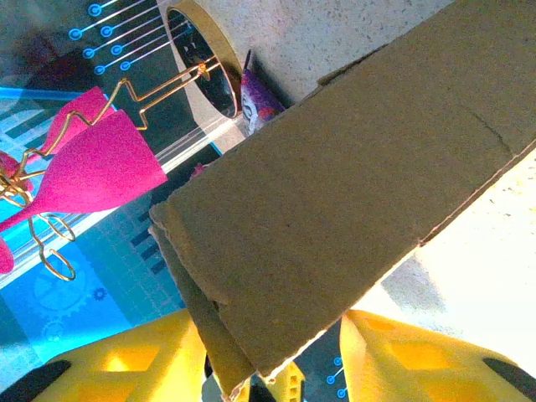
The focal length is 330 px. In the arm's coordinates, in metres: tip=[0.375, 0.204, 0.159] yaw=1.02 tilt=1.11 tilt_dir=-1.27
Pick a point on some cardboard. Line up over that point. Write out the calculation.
Cardboard: pixel (287, 229)
Going straight down, the gripper lands: right of the picture
Gap right in the picture ~ -0.016 m
Gap up in the picture ~ 0.018 m
Picture right, in the arm's axes = (cos(yaw), sin(yaw)) = (cos(1.02), sin(1.02)) = (0.523, 0.852)
Picture up, in the arm's axes = (-sin(yaw), cos(yaw)) = (-0.852, 0.523)
Move = gap right * picture right + gap up * picture up = -0.016 * (0.523, 0.852) + 0.018 * (-0.852, 0.523) = (-0.024, -0.004) m
Target = tip + move = (0.375, 0.204) + (-0.024, -0.004) = (0.351, 0.200) m
Distance to move = sqrt((-0.024)**2 + (-0.004)**2) = 0.024 m
Lined up before moving (within 0.02 m)? 0.024 >= 0.02, so no
